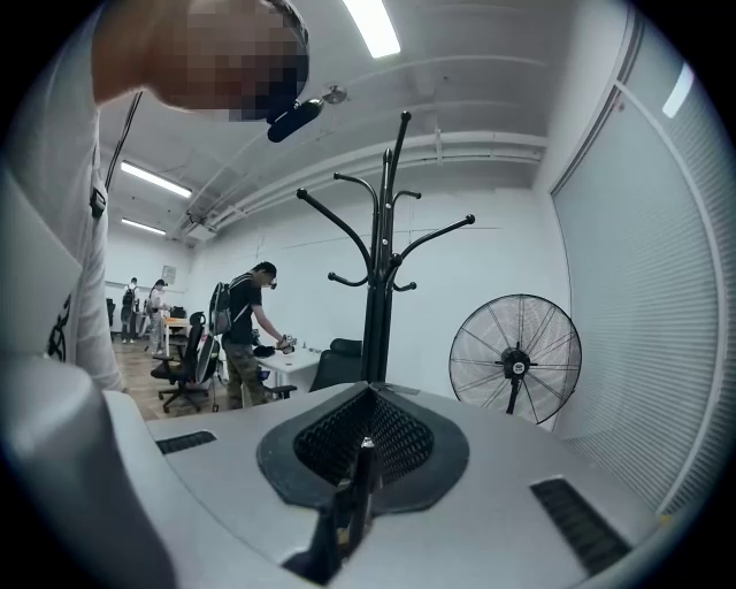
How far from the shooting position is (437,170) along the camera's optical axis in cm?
169.2

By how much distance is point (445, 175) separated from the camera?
165.2 centimetres

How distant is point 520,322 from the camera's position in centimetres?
77.0

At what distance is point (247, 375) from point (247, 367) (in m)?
0.07

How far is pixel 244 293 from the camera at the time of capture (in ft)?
4.43

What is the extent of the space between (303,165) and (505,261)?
9.286ft

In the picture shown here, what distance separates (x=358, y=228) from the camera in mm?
1939

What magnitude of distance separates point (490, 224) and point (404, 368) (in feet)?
5.30

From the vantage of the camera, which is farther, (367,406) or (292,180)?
(292,180)

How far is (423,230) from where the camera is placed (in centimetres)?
165.9

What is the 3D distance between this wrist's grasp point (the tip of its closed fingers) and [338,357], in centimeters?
166.0

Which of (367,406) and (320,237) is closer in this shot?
(367,406)

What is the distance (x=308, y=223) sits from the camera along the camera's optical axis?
7.322ft

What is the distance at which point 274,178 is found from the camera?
2.33m

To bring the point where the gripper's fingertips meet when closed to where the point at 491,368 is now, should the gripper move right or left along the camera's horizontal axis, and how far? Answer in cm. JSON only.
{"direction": "right", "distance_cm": 71.5}

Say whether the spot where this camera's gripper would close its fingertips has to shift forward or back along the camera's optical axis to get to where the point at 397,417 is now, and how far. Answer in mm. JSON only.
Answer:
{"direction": "back", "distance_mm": 29}

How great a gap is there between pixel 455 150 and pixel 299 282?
7.294ft

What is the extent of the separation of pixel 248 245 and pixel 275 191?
1352 mm

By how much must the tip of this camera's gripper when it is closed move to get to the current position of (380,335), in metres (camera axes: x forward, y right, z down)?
(0.247, 0.029, 0.032)

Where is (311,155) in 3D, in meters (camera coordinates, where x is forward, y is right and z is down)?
(1.984, -0.821, -1.944)

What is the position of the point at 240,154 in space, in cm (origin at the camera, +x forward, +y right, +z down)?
(197.1, -209.6, -227.8)

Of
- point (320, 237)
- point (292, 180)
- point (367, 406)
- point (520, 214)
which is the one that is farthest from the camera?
point (320, 237)

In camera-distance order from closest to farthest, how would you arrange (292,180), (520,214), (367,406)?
(367,406), (520,214), (292,180)

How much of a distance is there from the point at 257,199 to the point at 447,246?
2.59 m

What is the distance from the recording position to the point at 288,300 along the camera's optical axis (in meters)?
2.15

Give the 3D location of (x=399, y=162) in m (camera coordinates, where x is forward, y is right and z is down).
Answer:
(1.433, 0.290, -1.277)

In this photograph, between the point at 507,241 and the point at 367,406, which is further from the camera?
the point at 507,241
